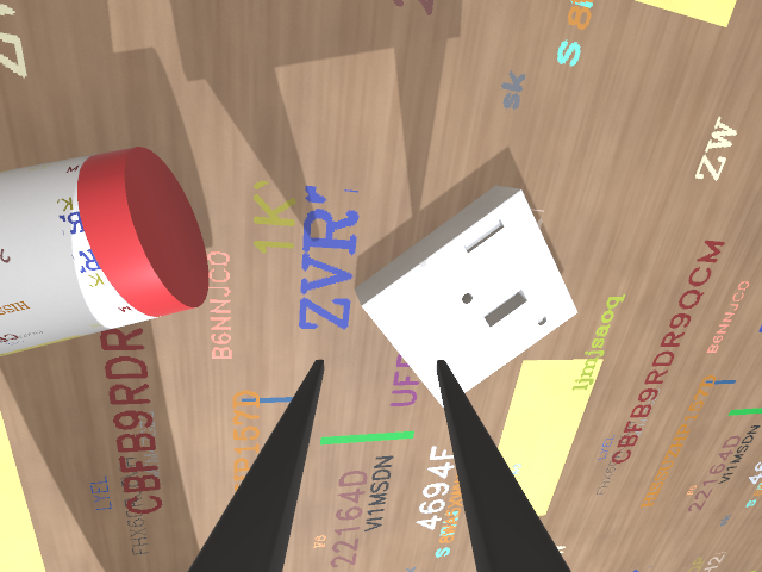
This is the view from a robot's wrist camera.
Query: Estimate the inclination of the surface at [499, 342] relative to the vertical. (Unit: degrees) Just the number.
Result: 90
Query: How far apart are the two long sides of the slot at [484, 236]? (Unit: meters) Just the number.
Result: 0.005
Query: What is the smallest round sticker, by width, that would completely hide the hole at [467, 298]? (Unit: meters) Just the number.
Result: 0.007
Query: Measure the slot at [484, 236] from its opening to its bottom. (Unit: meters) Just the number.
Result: 0.004
